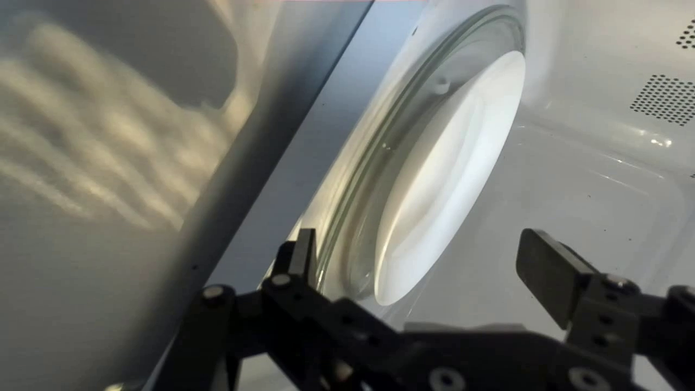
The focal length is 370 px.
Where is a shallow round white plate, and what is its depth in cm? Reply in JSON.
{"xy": [454, 153], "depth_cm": 28.8}
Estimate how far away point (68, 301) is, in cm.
14.4
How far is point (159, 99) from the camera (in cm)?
13.4
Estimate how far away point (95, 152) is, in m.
0.126
